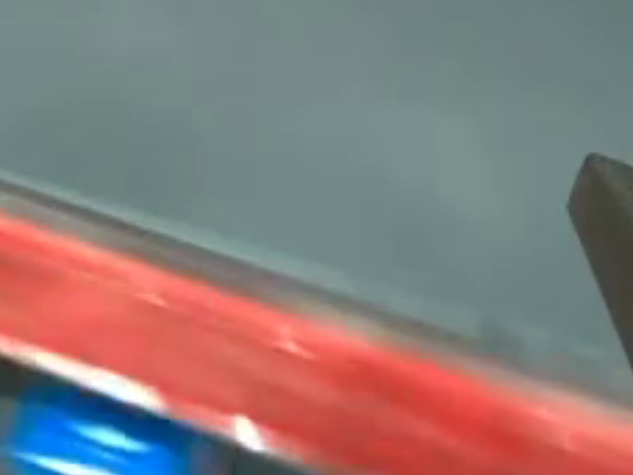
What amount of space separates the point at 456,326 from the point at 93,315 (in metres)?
0.096

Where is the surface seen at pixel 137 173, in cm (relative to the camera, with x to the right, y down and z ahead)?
(-5.2, -1.8, 25.7)

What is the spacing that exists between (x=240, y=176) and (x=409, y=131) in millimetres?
56

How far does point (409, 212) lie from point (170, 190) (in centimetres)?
6.8

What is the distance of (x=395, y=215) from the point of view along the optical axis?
0.871 feet

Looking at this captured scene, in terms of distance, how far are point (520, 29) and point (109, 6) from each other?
13.7 centimetres

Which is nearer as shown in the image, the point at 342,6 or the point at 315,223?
the point at 315,223

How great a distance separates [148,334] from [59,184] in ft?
0.167

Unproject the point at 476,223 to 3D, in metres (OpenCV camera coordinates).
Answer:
(0.044, -0.004, 0.269)

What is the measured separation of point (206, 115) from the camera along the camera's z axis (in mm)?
274

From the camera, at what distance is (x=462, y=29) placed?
0.312m

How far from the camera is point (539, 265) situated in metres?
0.264

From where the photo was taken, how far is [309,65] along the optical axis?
29.3 cm

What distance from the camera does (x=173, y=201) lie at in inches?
10.00

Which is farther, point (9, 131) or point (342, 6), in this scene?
point (342, 6)

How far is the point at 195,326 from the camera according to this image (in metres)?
0.235

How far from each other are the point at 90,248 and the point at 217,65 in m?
0.082

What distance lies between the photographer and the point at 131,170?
25.8cm

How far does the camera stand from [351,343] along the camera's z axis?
0.228 metres

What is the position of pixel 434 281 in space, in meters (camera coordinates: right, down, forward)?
(0.031, 0.012, 0.255)
